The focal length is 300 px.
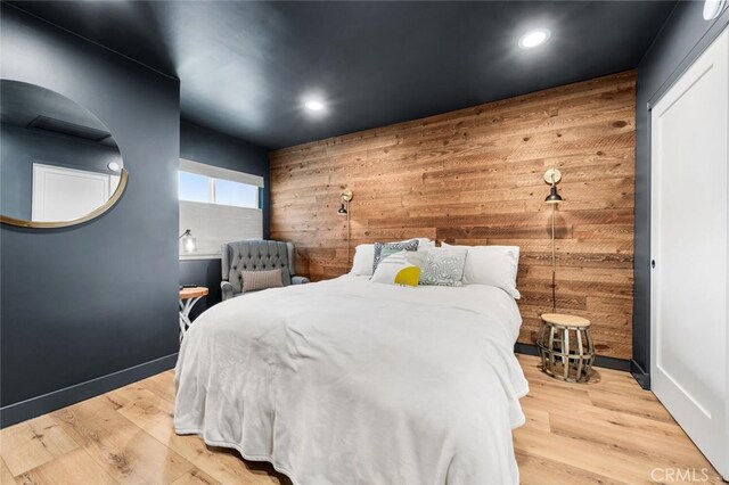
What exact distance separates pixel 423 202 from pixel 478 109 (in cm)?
112

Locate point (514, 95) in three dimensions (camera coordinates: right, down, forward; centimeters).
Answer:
(148, -146, 300)

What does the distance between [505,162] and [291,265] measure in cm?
305

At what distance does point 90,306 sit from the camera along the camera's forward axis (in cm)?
218

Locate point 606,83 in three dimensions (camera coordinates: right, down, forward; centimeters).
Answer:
(210, -138, 264)

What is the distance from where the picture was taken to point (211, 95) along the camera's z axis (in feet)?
9.78

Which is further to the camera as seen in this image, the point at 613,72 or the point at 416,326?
the point at 613,72

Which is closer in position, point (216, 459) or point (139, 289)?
point (216, 459)

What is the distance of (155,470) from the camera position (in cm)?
146

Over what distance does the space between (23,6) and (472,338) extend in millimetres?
3219

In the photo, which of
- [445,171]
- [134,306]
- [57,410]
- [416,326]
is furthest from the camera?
[445,171]

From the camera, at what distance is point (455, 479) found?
0.91 meters

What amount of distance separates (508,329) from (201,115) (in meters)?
3.78

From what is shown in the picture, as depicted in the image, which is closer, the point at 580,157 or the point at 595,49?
the point at 595,49

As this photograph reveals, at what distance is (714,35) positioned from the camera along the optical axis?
151cm

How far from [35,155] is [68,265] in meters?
0.74

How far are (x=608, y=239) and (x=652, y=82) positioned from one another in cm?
122

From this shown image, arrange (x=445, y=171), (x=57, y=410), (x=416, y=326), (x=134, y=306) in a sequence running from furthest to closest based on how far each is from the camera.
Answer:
(x=445, y=171)
(x=134, y=306)
(x=57, y=410)
(x=416, y=326)

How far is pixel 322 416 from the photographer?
122 centimetres

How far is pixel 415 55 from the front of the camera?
7.82 feet

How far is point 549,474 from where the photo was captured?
1.43 meters

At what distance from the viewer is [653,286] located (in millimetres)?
2189

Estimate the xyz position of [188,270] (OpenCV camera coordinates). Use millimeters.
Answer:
(-2140, 339, 3693)
